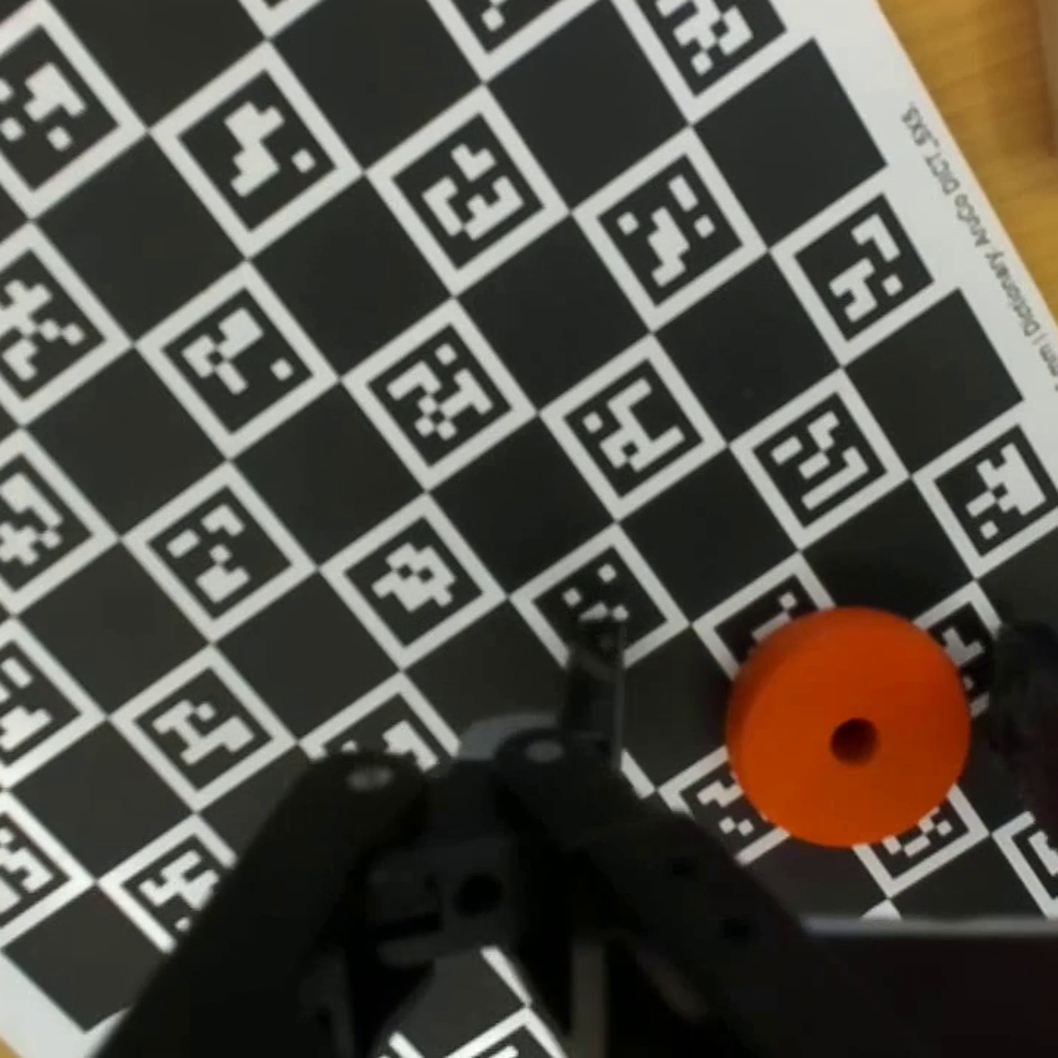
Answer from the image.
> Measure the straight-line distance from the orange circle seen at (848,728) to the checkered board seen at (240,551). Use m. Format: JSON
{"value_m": 0.095}
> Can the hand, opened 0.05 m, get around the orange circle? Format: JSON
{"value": true}
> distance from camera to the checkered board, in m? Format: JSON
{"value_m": 0.157}
